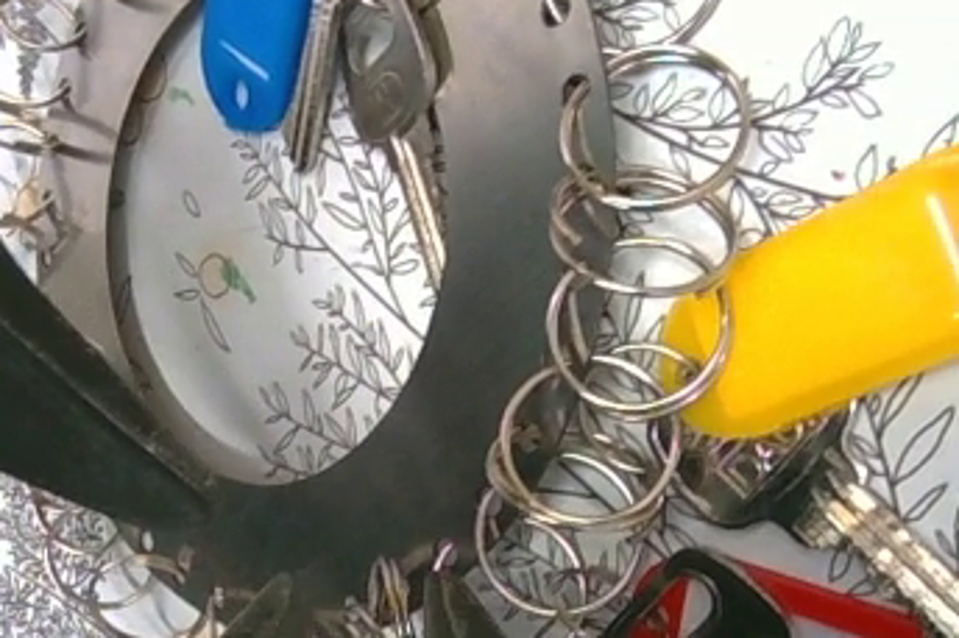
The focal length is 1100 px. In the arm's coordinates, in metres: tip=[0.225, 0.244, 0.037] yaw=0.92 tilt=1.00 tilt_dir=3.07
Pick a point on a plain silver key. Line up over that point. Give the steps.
Plain silver key: at (388, 51)
Going straight down, the gripper lands at: (473, 568)
Offset right in the image ≈ -0.010 m
Offset up in the image ≈ 0.078 m
Image right, in the arm's axes = (cos(yaw), sin(yaw)) = (cos(0.92), sin(0.92)) = (0.606, 0.796)
Image up, in the arm's axes = (-sin(yaw), cos(yaw)) = (-0.796, 0.606)
Move = offset right * image right + offset up * image up = -0.010 * (0.606, 0.796) + 0.078 * (-0.796, 0.606) = (-0.068, 0.039) m
New position = tip + move = (0.225, 0.244) + (-0.068, 0.039) = (0.157, 0.283) m
Distance to move = sqrt((-0.068)^2 + 0.039^2) = 0.078 m
Lined up already (within 0.02 m)? 0.078 >= 0.02, so no
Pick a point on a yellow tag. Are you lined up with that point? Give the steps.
Yellow tag: at (879, 291)
Going straight down, the gripper lands at: (473, 568)
Offset right in the image ≈ 0.060 m
Offset up in the image ≈ 0.040 m
Image right, in the arm's axes = (cos(yaw), sin(yaw)) = (cos(0.92), sin(0.92)) = (0.606, 0.796)
Image up, in the arm's axes = (-sin(yaw), cos(yaw)) = (-0.796, 0.606)
Move = offset right * image right + offset up * image up = 0.060 * (0.606, 0.796) + 0.040 * (-0.796, 0.606) = (0.005, 0.072) m
New position = tip + move = (0.225, 0.244) + (0.005, 0.072) = (0.230, 0.316) m
Distance to move = sqrt(0.005^2 + 0.072^2) = 0.072 m
Lined up (within 0.02 m)? 0.072 >= 0.02, so no
